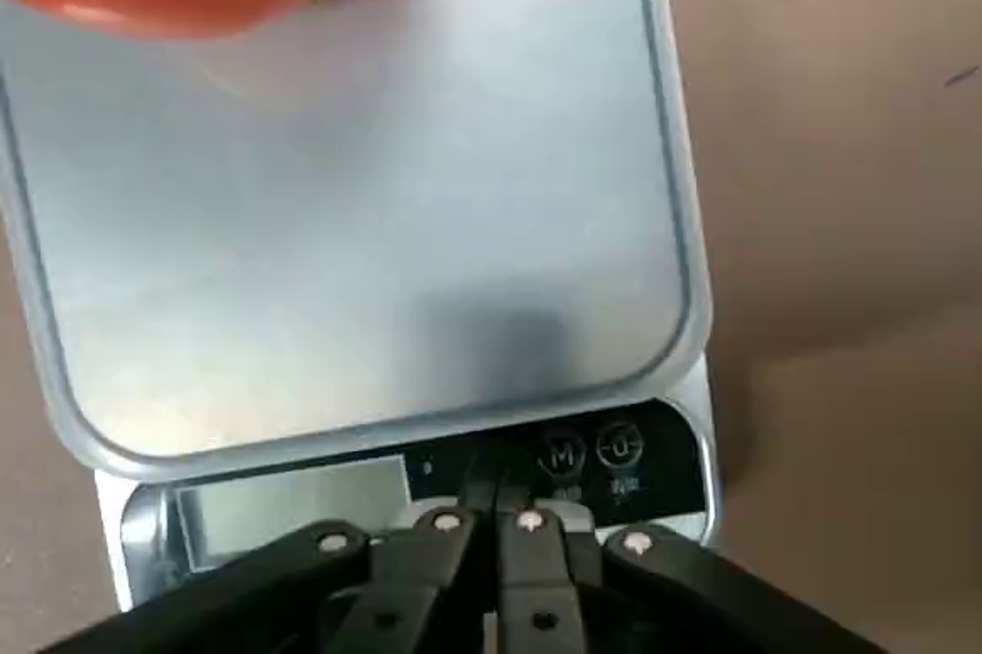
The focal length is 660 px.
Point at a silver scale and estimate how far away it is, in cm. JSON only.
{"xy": [365, 235], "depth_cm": 14.1}
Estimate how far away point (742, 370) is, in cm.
18.7
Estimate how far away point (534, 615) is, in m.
0.079
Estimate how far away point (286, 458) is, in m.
0.143
